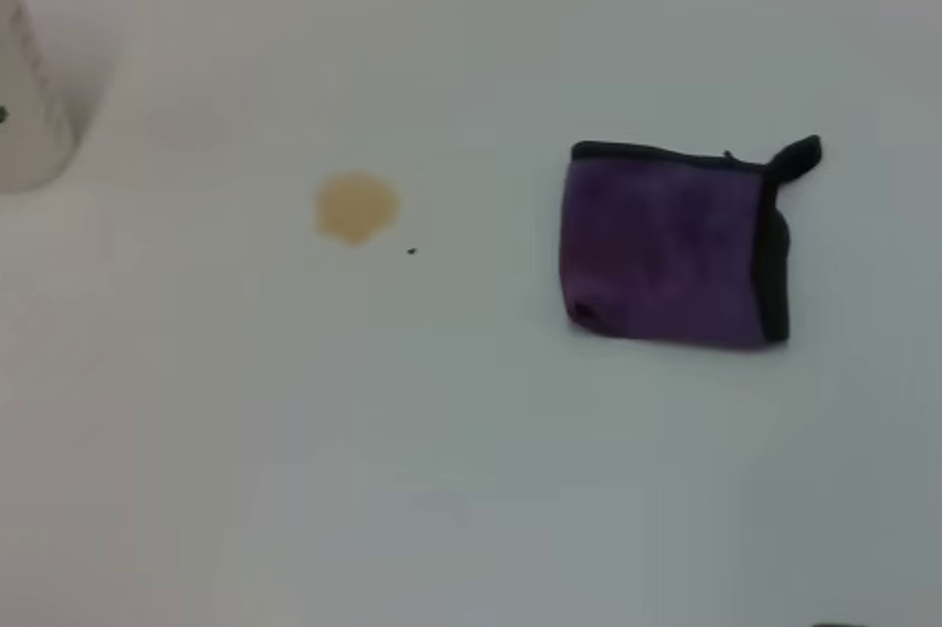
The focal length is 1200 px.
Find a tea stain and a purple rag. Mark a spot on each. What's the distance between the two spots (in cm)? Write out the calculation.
Tea stain: at (357, 207), depth: about 61.6 cm
Purple rag: at (675, 249), depth: about 57.3 cm
Gap across the image: about 16.2 cm
Depth gap = 61.6 - 57.3 = 4.3 cm
Total distance = sqrt(gap across the image^2 + depth gap^2) = sqrt(16.2^2 + 4.3^2) = 16.8 cm
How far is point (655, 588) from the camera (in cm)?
50.8
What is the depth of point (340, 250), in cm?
60.2
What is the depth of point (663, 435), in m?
0.545
